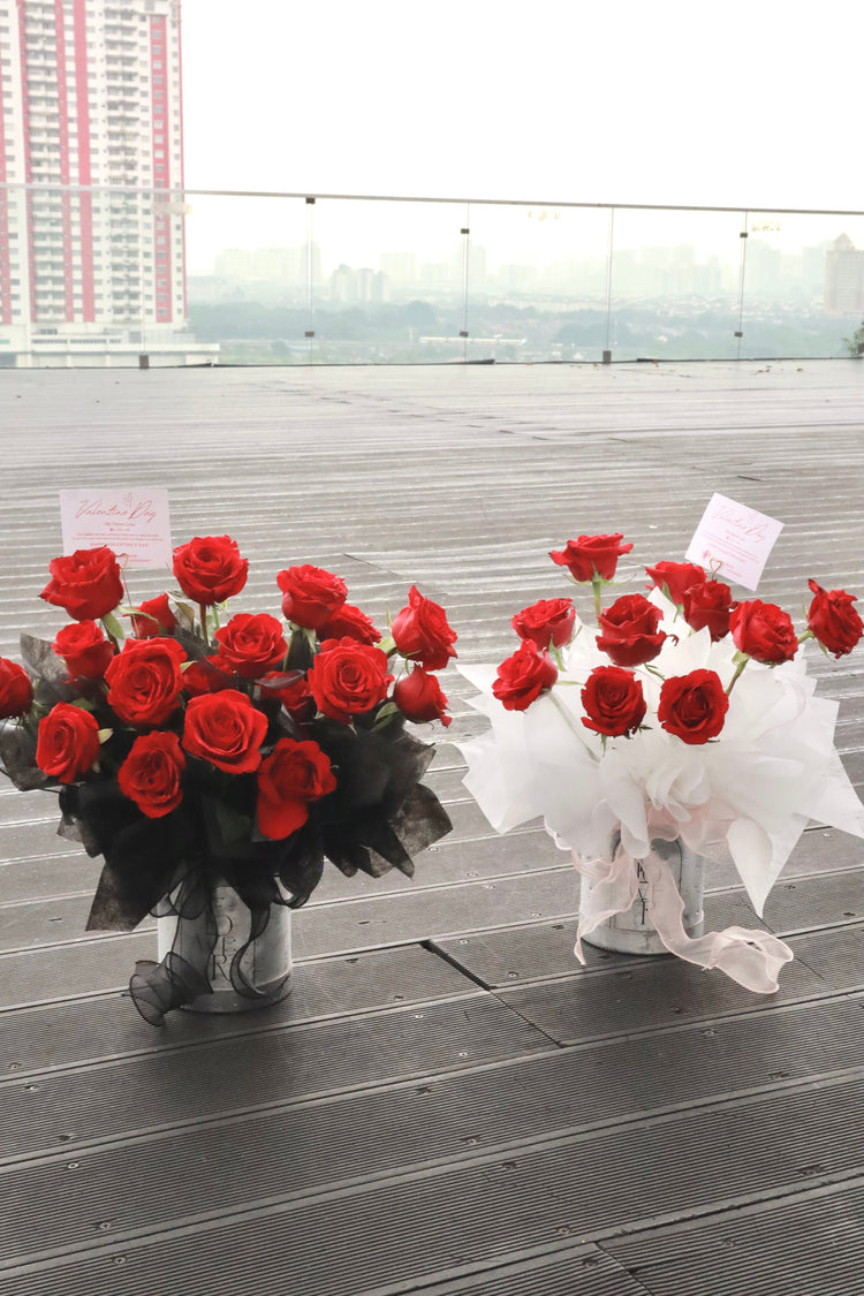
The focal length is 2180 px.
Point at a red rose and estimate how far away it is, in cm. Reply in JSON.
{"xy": [292, 786], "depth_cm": 173.4}
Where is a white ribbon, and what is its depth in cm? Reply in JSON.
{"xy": [666, 921], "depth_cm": 193.6}
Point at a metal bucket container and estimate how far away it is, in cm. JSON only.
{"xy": [228, 946], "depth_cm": 185.8}
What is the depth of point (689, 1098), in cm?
177.2
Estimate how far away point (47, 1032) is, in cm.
184.7
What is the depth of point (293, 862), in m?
1.799
